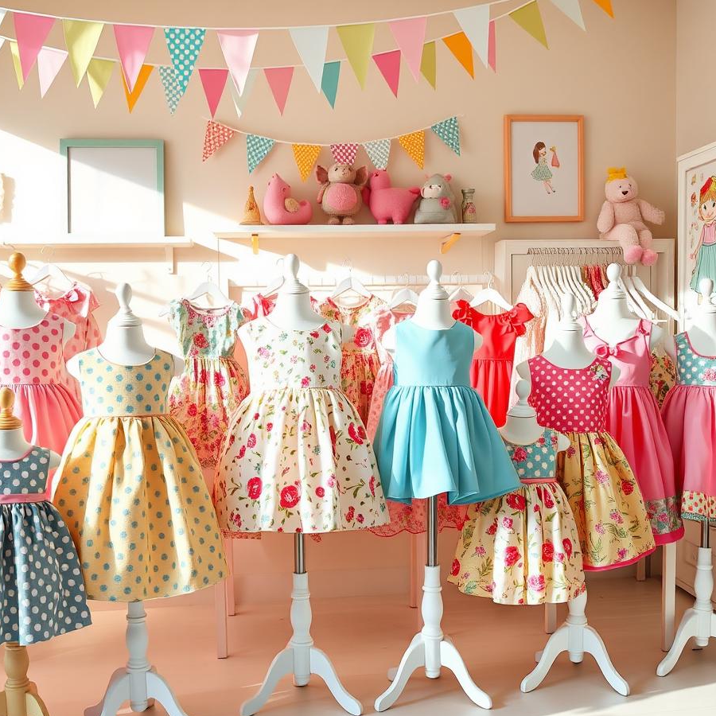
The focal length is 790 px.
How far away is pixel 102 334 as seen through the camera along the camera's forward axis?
3.56 metres

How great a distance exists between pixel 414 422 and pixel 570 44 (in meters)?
2.40

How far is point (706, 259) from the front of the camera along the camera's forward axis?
3.09 m

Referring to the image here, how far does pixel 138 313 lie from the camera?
3.59 m

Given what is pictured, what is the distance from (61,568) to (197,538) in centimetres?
34

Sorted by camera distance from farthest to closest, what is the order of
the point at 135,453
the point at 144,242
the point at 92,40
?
the point at 144,242, the point at 92,40, the point at 135,453

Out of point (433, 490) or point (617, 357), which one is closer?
point (433, 490)

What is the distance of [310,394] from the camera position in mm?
2263

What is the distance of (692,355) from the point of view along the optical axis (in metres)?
2.65

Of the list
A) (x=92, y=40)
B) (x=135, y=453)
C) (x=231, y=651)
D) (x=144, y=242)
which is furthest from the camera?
(x=144, y=242)

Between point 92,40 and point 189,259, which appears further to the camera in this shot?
point 189,259

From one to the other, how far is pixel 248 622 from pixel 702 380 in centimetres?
195

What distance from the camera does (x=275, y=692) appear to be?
8.20ft

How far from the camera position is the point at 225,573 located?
7.10 feet

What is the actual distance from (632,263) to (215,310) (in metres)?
1.96

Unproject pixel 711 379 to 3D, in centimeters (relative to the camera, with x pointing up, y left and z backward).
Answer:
(-7, -118, -262)

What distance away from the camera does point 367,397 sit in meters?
3.08

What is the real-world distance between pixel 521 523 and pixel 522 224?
6.02ft

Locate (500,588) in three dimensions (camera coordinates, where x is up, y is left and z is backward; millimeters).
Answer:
(-667, -411, -2284)

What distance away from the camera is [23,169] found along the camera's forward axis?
352 cm

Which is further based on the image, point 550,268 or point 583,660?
point 550,268

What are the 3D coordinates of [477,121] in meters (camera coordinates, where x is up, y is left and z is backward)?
(1.11, -0.56, -3.70)

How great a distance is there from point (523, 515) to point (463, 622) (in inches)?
37.9
